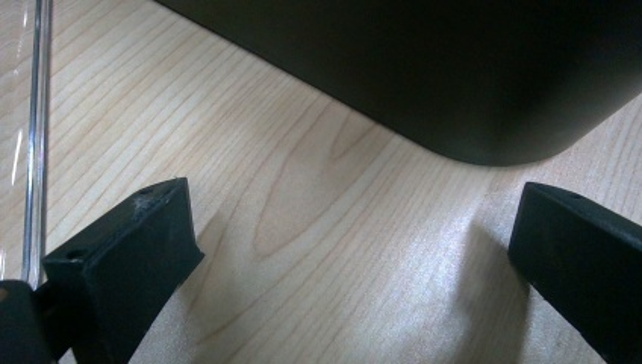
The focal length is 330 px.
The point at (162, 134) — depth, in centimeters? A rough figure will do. approximately 11 cm
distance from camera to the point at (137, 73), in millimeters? approximately 124 mm
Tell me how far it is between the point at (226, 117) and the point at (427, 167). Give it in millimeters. approximately 71 mm
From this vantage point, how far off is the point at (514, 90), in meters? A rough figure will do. approximately 0.07 m
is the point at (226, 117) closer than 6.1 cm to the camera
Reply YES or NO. NO
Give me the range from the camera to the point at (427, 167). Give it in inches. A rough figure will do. approximately 4 in
